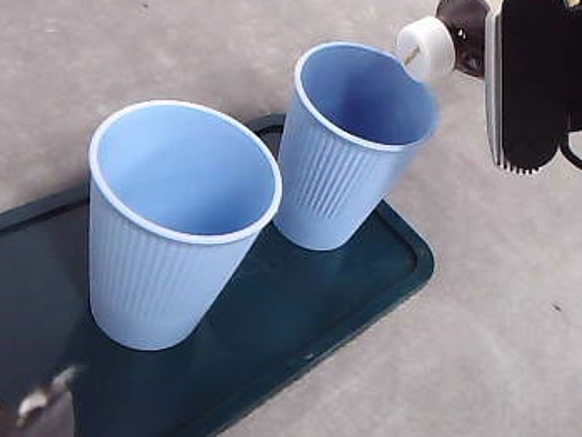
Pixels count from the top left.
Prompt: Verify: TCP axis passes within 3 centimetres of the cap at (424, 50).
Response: No.

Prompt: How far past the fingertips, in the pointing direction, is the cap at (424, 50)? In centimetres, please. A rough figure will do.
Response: 28 centimetres.

